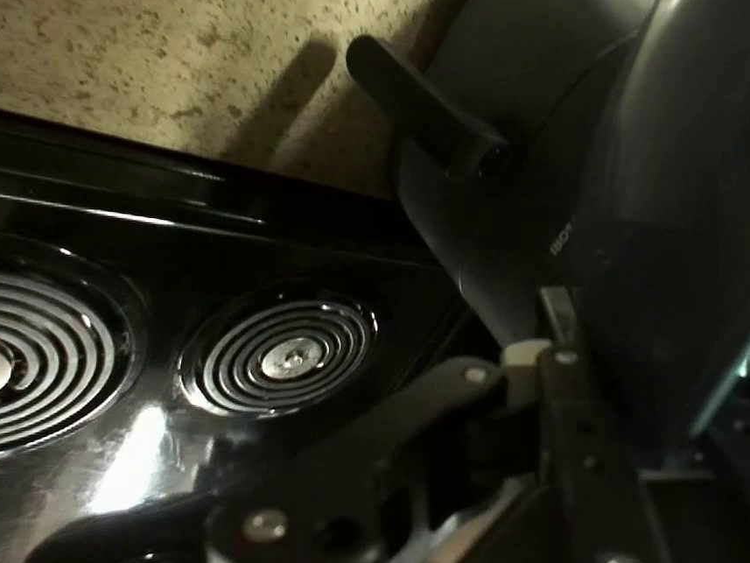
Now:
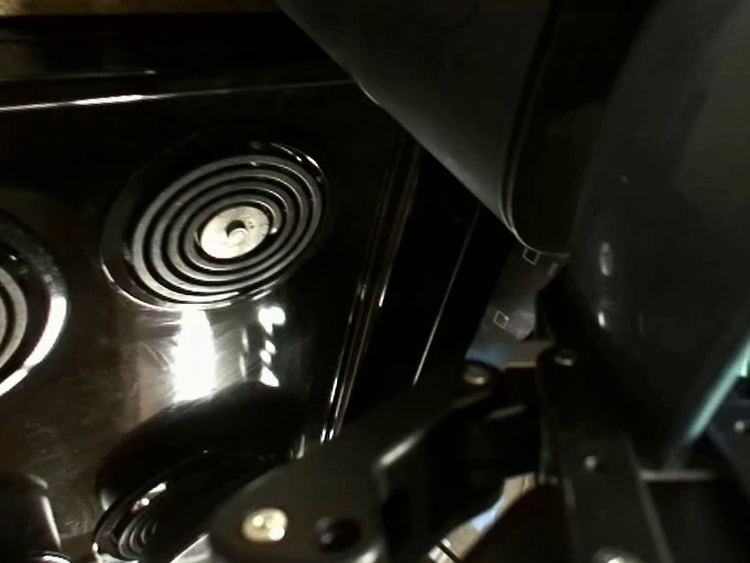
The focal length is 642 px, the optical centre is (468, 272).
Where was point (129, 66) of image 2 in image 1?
[278, 216]
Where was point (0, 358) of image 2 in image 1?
[61, 415]
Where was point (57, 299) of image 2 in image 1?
[130, 376]
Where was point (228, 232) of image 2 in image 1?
[287, 358]
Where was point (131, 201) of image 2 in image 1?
[226, 317]
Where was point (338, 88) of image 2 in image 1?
[415, 269]
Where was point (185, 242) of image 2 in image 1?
[250, 359]
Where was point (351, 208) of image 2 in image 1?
[383, 362]
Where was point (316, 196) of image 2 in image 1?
[365, 343]
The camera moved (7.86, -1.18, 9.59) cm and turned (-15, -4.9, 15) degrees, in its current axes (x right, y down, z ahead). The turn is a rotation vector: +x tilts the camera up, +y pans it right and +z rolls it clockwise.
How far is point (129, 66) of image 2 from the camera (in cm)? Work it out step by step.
Match in image 1: (278, 216)
Lens distortion: small
Without the rotation = (278, 216) rotated by (15, 4.9, -15) degrees = (298, 91)
Shift in x = 298 − 129 = 169 px
Pixels from centre = 298 − 468 = -170 px
Depth = (focal length × move right − pixels from centre × move ahead) / shift = (642 × 7.86 − (-170) × 9.59) / 169 = (5046.12 − (-1630.3)) / 169 = 6676.42 / 169 = 39.5 cm
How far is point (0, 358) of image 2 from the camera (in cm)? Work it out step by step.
Match in image 1: (61, 415)
Lens distortion: small
Without the rotation = (61, 415) rotated by (15, 4.9, -15) degrees = (173, 328)
Shift in x = 173 − 0 = 173 px
Pixels from centre = 173 − 468 = -295 px
Depth = (focal length × move right − pixels from centre × move ahead) / shift = (642 × 7.86 − (-295) × 9.59) / 173 = (5046.12 − (-2829.05)) / 173 = 7875.17 / 173 = 45.5 cm
